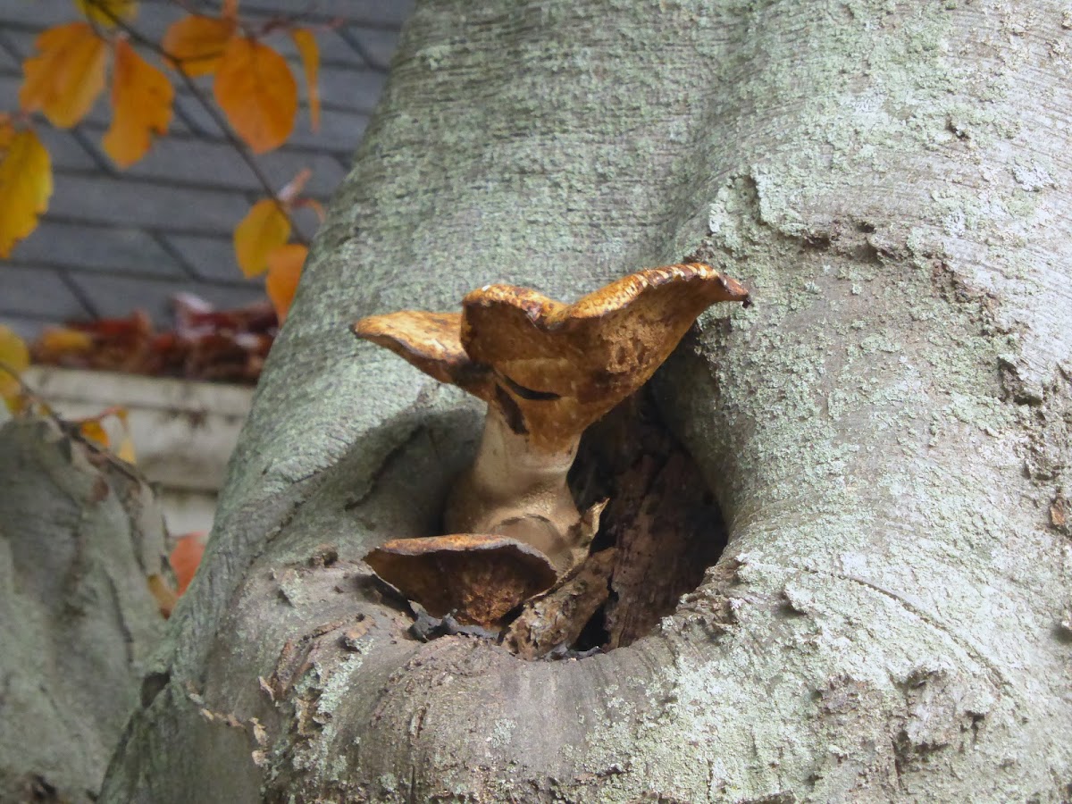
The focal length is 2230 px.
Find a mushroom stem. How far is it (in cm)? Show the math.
Position in the image: (519, 494)
Edges: (478, 454), (574, 548)
Size in the image = √((574 − 478)² + (548 − 454)²) = 134 px
True size ≈ 5.2 cm
Depth = focal length × true size / size in the image = 2230 × 5.2 / 134 = 86.5 cm
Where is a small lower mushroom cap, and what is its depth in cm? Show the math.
Position in the image: (463, 574)
Edges: (364, 559), (553, 581)
Size in the image = √((553 − 364)² + (581 − 559)²) = 190 px
True size ≈ 6.9 cm
Depth = focal length × true size / size in the image = 2230 × 6.9 / 190 = 81.0 cm
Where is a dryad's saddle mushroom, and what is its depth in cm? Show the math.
Position in the image: (532, 414)
Edges: (417, 597), (649, 269)
Size in the image = √((649 − 417)² + (597 − 269)²) = 402 px
True size ≈ 14.5 cm
Depth = focal length × true size / size in the image = 2230 × 14.5 / 402 = 80.4 cm
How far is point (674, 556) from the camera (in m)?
0.880
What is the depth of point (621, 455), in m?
0.889
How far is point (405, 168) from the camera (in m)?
0.998
